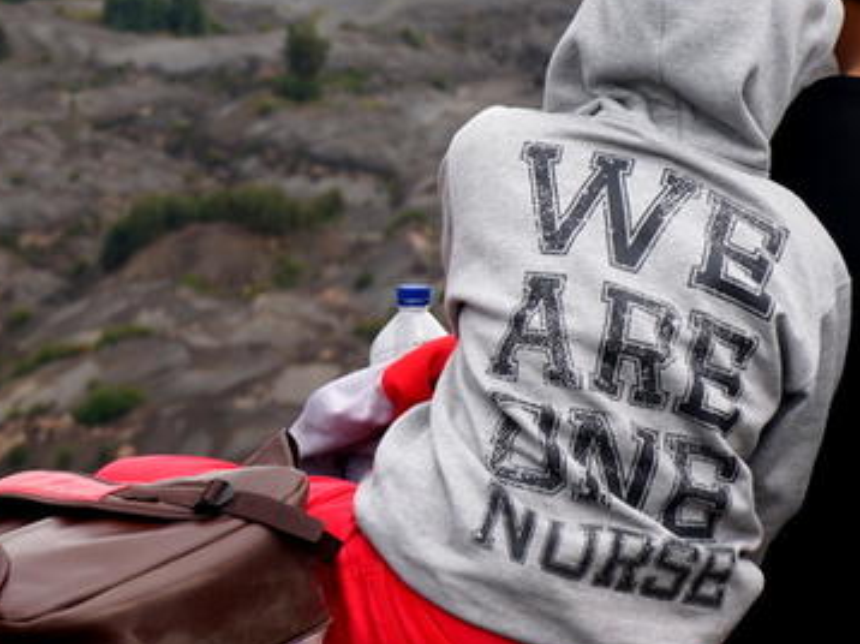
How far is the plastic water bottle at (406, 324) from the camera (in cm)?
365.1
